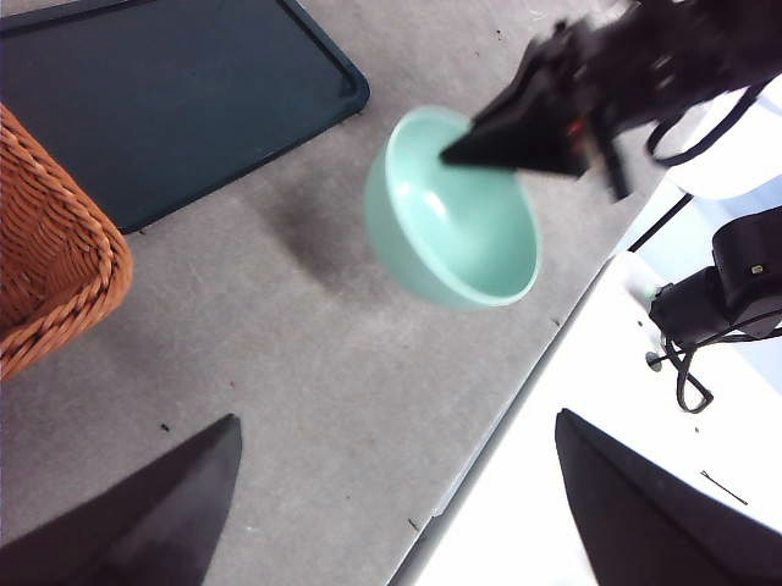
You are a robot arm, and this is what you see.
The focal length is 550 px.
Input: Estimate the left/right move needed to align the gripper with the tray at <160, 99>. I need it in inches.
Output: 6.6 inches to the left, more or less.
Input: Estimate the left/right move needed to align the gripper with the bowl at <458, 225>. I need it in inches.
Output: 1.6 inches to the right, more or less.
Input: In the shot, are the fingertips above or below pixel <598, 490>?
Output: The fingertips appear above pixel <598, 490> in the shot.
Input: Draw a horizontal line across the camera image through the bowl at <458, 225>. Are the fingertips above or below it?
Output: In the camera image, the fingertips are below the bowl at <458, 225>.
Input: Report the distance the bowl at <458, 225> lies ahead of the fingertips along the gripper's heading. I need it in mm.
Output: That'd be 282 millimeters.
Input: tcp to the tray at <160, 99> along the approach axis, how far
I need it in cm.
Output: About 30.5 centimeters, forward only.
